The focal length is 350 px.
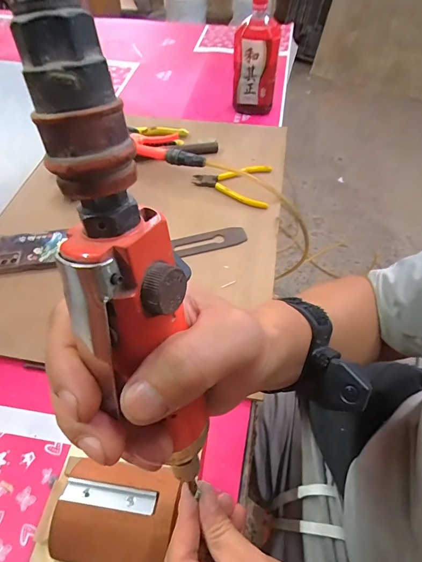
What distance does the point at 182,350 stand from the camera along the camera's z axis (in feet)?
0.415

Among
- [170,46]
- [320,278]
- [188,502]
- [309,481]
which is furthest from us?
[320,278]

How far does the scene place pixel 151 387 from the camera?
5.05 inches

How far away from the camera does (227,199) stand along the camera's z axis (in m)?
0.606

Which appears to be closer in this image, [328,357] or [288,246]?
[328,357]

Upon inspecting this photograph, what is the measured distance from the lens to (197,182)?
627mm

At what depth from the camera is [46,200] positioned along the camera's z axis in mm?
590

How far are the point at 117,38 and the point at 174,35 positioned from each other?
160mm

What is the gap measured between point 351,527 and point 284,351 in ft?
0.970

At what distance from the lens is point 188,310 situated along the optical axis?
164 millimetres

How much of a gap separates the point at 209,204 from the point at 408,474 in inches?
17.70

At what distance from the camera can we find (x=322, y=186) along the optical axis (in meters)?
1.440

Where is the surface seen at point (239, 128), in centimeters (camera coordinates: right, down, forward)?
(5.8, -30.7, 69.5)

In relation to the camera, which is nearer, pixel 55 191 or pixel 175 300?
pixel 175 300

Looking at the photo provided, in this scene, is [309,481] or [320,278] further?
[320,278]

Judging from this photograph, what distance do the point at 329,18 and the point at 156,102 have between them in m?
1.447

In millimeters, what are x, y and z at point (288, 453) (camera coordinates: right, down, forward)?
(106, 236, 474)

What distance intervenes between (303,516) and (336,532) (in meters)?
0.043

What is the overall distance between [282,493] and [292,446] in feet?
0.195

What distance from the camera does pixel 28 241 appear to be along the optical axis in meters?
0.542

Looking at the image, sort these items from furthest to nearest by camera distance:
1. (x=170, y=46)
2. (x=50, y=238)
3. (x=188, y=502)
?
(x=170, y=46) > (x=50, y=238) > (x=188, y=502)

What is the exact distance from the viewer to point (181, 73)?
891 millimetres

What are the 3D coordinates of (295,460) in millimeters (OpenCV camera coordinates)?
(112, 240, 461)
